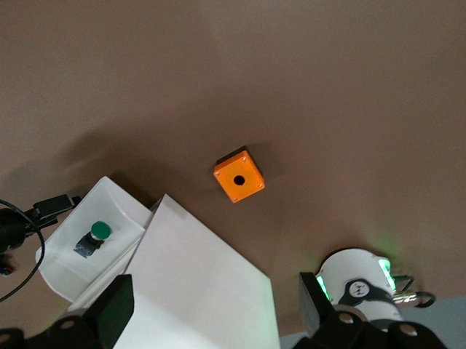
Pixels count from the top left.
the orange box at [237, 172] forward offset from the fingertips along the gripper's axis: 38 cm
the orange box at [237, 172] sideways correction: right by 2 cm
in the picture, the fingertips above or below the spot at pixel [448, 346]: above
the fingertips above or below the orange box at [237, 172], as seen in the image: below
